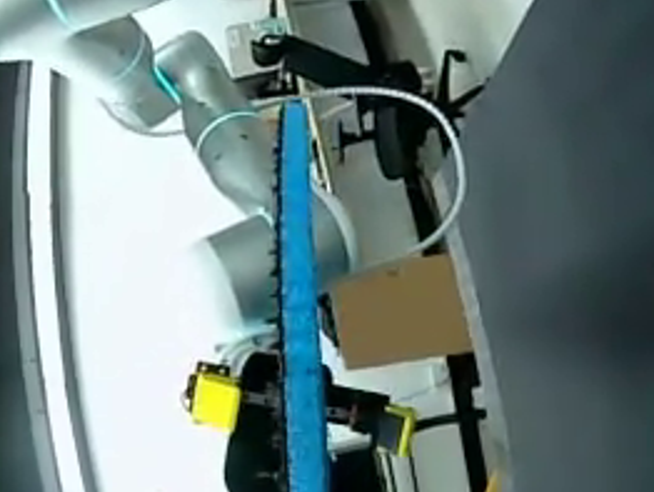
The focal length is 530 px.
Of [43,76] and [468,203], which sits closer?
[468,203]

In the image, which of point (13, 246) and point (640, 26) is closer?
point (640, 26)

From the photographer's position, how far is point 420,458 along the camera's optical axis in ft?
10.082

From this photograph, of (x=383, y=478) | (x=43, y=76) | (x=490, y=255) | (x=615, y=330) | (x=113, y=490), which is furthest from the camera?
(x=43, y=76)

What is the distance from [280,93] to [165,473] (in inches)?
98.65

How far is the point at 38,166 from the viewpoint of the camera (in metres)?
3.095

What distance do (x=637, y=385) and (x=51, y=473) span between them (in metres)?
3.018

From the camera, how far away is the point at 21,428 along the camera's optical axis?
260.4 centimetres

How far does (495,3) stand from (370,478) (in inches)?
94.44

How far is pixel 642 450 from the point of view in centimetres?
45.1

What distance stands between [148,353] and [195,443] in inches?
25.33

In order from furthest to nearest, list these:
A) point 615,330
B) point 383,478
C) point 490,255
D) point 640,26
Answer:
point 383,478 > point 490,255 > point 615,330 > point 640,26

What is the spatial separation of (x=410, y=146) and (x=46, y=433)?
8.174ft

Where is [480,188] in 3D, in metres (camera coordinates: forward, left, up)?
(0.824, -0.242, 0.100)

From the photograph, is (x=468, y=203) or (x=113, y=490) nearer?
(x=468, y=203)

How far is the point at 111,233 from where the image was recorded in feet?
11.098

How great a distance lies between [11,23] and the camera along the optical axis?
0.327 meters

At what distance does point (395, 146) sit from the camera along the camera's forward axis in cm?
239.5

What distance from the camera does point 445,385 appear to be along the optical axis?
320.5 cm

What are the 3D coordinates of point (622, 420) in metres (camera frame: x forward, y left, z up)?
(0.491, -0.328, -0.172)

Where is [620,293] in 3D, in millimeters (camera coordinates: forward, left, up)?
(487, -302, -33)

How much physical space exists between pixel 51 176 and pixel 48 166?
0.071 meters

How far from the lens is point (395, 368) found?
3216mm
